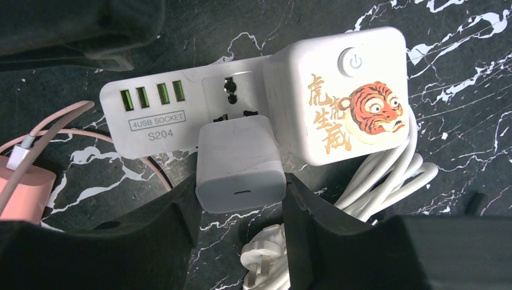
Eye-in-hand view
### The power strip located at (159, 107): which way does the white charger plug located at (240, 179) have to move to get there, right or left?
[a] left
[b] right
[a] left

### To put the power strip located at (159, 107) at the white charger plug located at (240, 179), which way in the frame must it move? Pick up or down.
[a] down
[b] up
[a] down

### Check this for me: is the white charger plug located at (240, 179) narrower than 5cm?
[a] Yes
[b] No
[a] Yes

